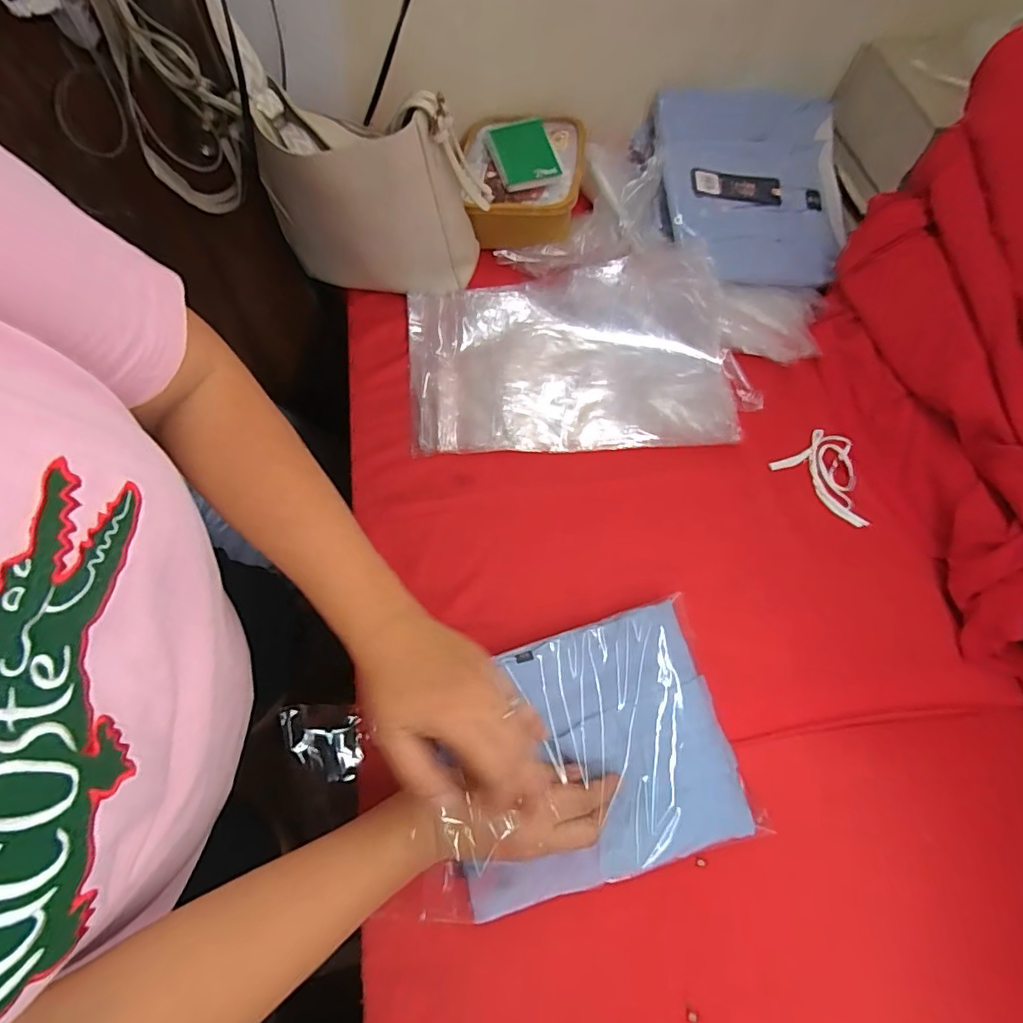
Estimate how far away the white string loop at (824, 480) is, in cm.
61.7
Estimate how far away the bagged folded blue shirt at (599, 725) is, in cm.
45.5
